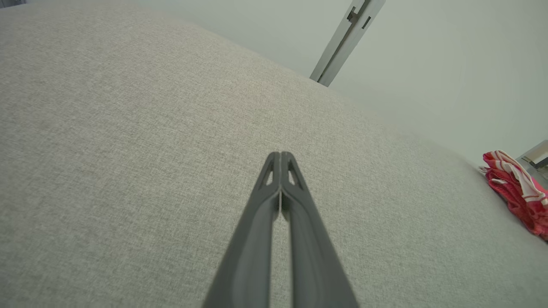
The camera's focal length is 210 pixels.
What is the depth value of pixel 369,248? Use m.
0.191 m

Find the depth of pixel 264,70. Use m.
0.349 m

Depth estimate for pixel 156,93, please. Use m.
0.210 m

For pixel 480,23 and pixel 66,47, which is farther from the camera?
Pixel 480,23

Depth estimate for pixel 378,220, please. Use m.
0.217 m

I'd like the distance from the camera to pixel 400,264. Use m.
0.193 m

